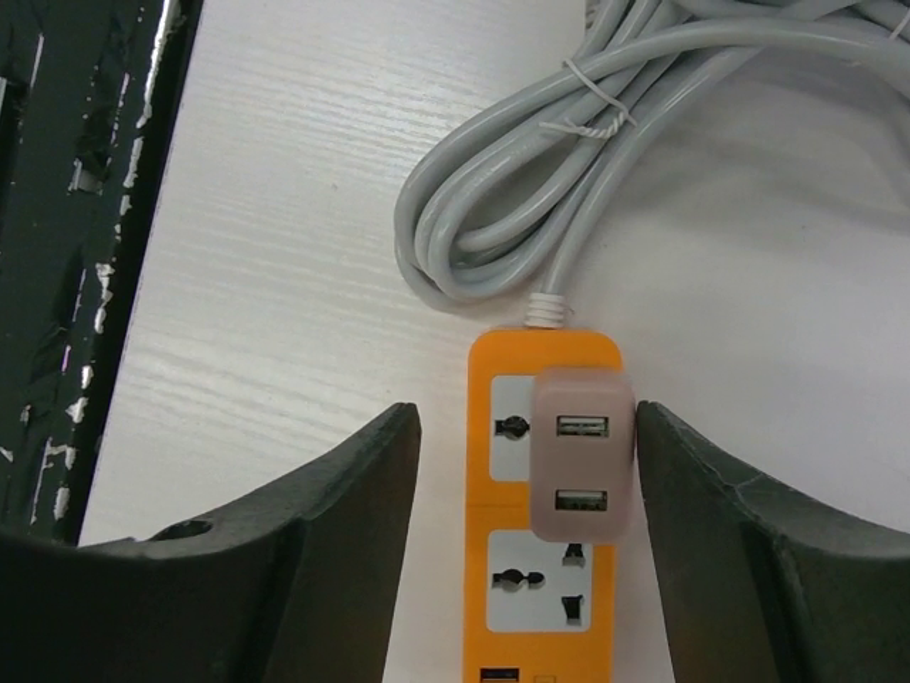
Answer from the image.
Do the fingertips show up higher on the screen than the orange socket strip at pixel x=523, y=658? Yes
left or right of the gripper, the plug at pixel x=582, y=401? Right
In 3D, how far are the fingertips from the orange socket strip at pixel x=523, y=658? 4 inches
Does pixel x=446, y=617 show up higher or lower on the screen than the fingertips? Lower
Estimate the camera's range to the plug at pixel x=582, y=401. 6 inches
